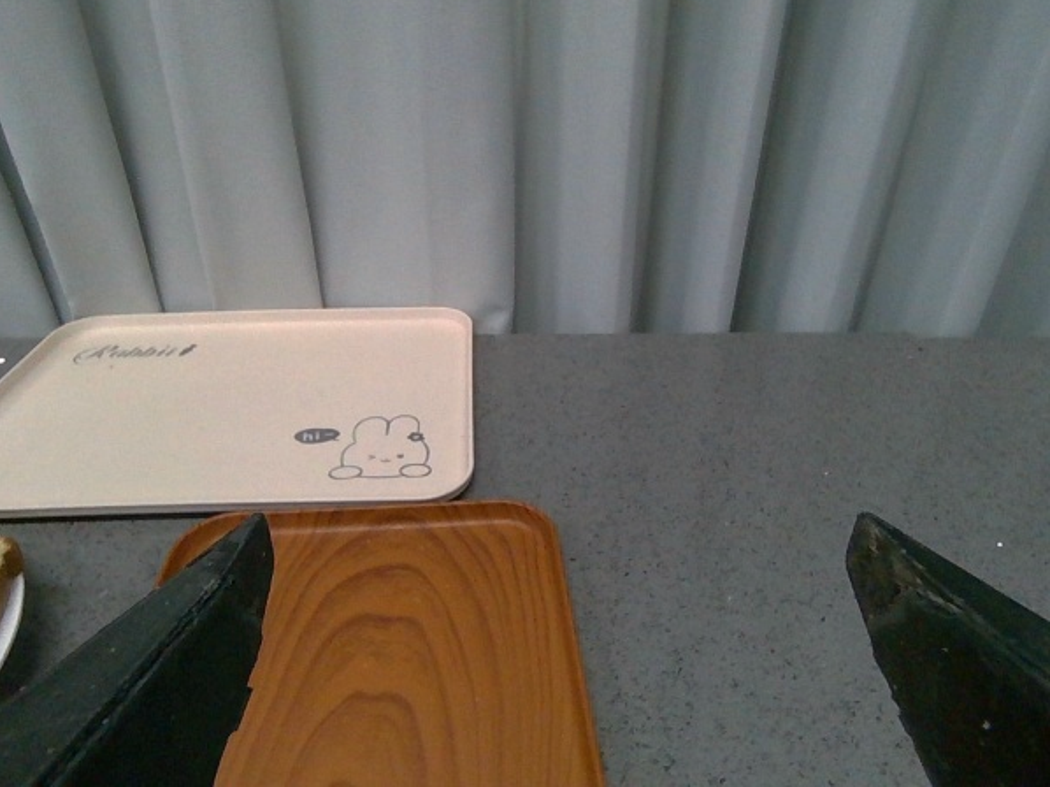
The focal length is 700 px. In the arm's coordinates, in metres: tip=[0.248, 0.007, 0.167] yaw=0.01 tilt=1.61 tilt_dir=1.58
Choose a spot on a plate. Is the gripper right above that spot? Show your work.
Plate: at (0, 661)
Where the gripper would land: below the image
Offset right in the image ≈ -0.243 m
Offset up in the image ≈ 0.144 m
Image right, in the arm's axes = (cos(yaw), sin(yaw)) = (cos(0.01), sin(0.01)) = (1.000, 0.010)
Image up, in the arm's axes = (-sin(yaw), cos(yaw)) = (-0.010, 1.000)
Move = offset right × image right + offset up × image up = -0.243 × (1.000, 0.010) + 0.144 × (-0.010, 1.000) = (-0.244, 0.142) m
Goal = tip + move = (0.248, 0.007) + (-0.244, 0.142) = (0.004, 0.149) m
Distance to move = √((-0.244)² + 0.142²) = 0.282 m
Lined up (within 0.02 m)? 0.282 ≥ 0.02, so no
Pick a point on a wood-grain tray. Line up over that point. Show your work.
Wood-grain tray: at (402, 664)
Where the gripper would land: below the image
Offset right in the image ≈ -0.057 m
Offset up in the image ≈ 0.160 m
Image right, in the arm's axes = (cos(yaw), sin(yaw)) = (cos(0.01), sin(0.01)) = (1.000, 0.010)
Image up, in the arm's axes = (-sin(yaw), cos(yaw)) = (-0.010, 1.000)
Move = offset right × image right + offset up × image up = -0.057 × (1.000, 0.010) + 0.160 × (-0.010, 1.000) = (-0.059, 0.159) m
Goal = tip + move = (0.248, 0.007) + (-0.059, 0.159) = (0.189, 0.166) m
Distance to move = √((-0.059)² + 0.159²) = 0.170 m
Already lined up (within 0.02 m)? 0.170 ≥ 0.02, so no
